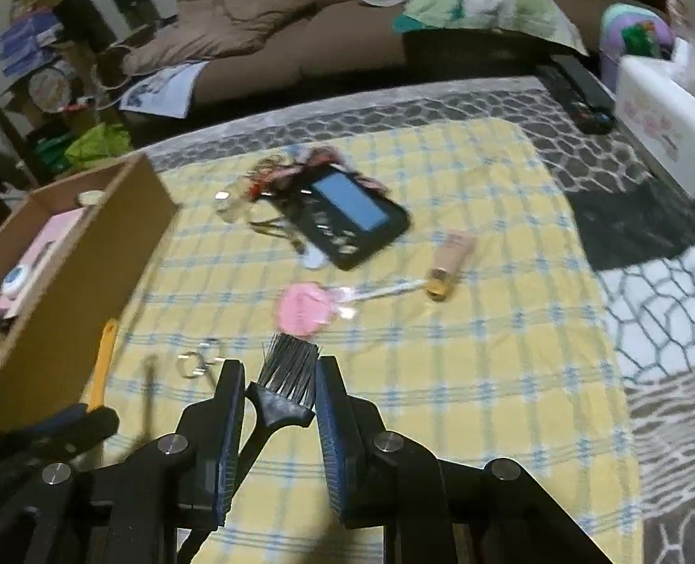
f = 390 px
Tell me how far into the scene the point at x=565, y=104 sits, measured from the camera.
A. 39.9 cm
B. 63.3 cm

A

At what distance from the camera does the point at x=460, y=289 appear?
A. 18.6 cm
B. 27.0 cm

B

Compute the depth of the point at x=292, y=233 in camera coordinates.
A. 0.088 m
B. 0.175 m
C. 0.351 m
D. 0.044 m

C

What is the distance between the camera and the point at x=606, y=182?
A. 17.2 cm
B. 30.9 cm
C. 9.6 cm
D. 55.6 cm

B

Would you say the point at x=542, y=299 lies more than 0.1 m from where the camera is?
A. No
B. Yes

B

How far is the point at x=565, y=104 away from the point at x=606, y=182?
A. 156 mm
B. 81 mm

A

